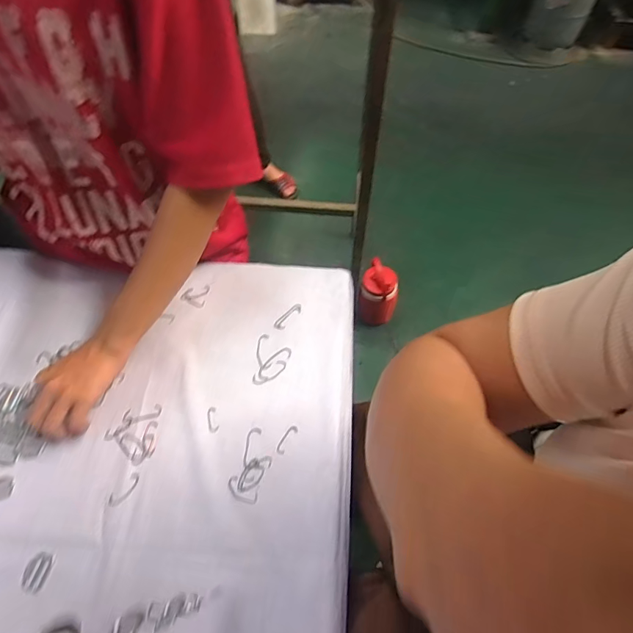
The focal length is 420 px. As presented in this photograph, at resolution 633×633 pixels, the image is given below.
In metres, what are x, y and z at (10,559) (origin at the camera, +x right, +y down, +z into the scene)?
(-0.317, 0.251, 0.430)

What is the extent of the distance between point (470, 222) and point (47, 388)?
1.768m

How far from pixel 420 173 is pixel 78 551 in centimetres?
186.7

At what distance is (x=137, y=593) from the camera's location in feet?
1.337

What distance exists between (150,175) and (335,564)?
47.2 cm

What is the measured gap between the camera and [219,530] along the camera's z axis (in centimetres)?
44.2

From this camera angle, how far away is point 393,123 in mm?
1974

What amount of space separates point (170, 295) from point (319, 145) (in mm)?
1744

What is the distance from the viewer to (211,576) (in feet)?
1.377

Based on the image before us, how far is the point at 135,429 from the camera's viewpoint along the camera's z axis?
1.635 feet

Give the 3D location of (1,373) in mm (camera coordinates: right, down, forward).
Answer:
(-412, 75, 544)

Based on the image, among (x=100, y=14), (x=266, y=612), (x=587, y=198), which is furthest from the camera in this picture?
(x=587, y=198)

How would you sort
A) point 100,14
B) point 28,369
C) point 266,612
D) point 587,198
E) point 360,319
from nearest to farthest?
point 100,14
point 266,612
point 28,369
point 360,319
point 587,198

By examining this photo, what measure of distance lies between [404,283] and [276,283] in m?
1.194

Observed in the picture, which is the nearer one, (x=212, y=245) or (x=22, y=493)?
(x=22, y=493)

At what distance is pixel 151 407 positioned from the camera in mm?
511

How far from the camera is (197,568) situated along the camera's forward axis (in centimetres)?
42.4

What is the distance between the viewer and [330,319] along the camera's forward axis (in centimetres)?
57.7

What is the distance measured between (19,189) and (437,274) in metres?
1.524

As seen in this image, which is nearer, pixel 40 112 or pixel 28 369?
pixel 40 112

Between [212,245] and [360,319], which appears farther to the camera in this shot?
[360,319]

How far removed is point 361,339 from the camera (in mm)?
1442

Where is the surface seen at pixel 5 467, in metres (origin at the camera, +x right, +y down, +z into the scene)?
(-0.358, 0.174, 0.478)
